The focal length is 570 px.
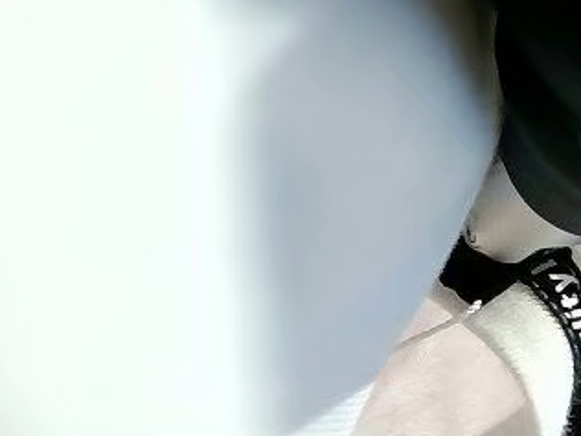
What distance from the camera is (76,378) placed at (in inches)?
2.69

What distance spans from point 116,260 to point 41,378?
16mm

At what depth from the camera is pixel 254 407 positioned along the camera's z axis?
86 millimetres

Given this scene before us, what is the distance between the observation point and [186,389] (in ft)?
0.261

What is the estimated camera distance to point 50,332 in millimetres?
67

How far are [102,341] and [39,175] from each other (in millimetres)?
20

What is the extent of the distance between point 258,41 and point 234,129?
0.48 inches

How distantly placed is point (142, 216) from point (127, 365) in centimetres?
1.8

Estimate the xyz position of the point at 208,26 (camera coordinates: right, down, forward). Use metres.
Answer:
(-0.010, -0.025, 0.079)

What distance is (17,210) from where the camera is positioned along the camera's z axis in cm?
6.9

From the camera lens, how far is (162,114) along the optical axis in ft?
0.245

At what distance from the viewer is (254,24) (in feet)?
0.261

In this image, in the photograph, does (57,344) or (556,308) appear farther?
(556,308)

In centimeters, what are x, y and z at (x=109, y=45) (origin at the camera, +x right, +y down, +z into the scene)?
(-2.0, -2.0, 7.5)

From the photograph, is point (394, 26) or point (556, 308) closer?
point (394, 26)

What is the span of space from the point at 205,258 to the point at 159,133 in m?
0.017

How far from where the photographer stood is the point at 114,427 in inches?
2.81

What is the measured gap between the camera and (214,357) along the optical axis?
0.081m

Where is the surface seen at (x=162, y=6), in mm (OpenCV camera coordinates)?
(-15, -26, 78)

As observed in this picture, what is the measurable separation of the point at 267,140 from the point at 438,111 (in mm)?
24
